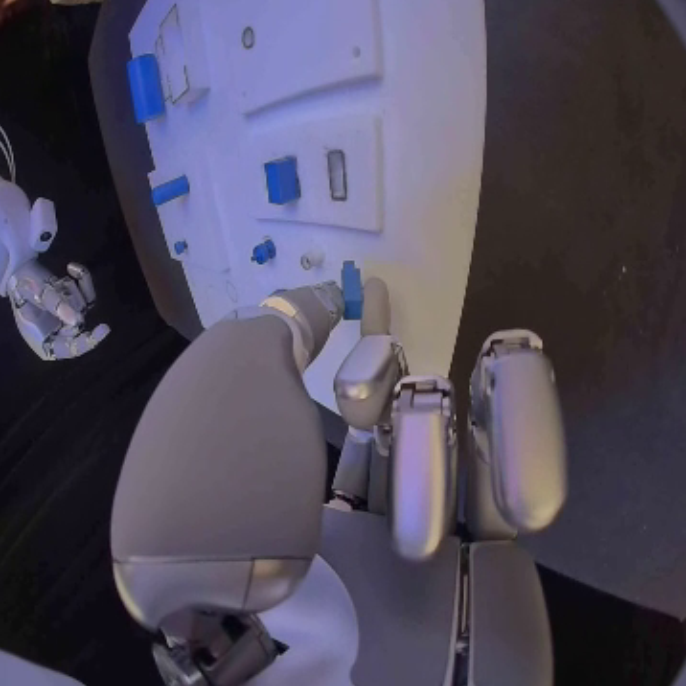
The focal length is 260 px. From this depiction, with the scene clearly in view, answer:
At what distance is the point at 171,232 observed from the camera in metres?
0.283

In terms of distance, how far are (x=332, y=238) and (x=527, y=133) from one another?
4.95 inches

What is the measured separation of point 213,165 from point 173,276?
0.245m

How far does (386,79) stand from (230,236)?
0.184 metres

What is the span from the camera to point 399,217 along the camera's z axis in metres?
0.140

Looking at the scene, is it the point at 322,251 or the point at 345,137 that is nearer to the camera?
the point at 345,137

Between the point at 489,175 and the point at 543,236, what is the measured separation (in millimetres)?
35

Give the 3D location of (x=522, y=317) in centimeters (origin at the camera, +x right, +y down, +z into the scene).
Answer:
(9.9, -1.2, 12.7)

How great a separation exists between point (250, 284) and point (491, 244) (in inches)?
8.52

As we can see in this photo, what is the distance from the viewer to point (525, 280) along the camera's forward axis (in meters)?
0.118

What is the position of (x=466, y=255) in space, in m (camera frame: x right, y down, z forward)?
(0.066, -0.037, 0.129)

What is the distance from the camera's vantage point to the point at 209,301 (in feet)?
1.079

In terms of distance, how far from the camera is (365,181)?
0.441 feet

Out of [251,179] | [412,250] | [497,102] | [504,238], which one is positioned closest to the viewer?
[497,102]

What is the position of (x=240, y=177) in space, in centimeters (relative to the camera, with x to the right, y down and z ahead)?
(-8.0, -10.8, 18.6)

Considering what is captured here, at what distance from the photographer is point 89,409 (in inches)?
28.81

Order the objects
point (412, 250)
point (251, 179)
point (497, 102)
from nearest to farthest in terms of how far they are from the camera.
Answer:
point (497, 102)
point (412, 250)
point (251, 179)

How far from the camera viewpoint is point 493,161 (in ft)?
0.331

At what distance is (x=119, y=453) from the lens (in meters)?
0.656

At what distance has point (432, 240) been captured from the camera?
137 mm

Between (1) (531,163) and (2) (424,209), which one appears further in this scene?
(2) (424,209)

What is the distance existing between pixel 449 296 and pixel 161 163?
1.068 ft

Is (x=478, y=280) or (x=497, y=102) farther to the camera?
(x=478, y=280)
